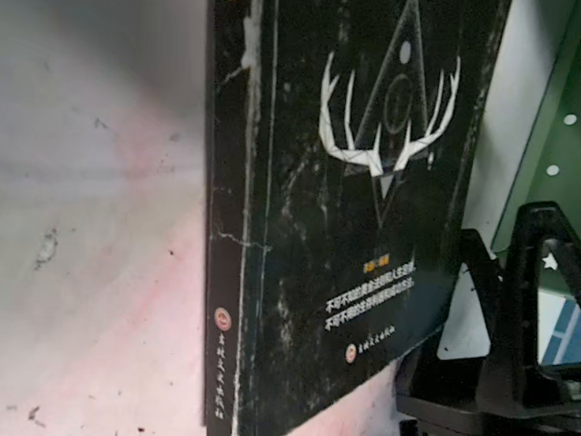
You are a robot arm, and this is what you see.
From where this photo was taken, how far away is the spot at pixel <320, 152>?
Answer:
5.6 inches
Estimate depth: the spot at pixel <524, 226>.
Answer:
8.4 inches
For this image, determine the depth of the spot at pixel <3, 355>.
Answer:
3.8 inches
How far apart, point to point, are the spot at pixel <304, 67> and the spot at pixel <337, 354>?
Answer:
3.5 inches
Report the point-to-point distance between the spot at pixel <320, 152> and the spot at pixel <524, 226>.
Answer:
4.2 inches
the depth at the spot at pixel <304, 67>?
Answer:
5.1 inches
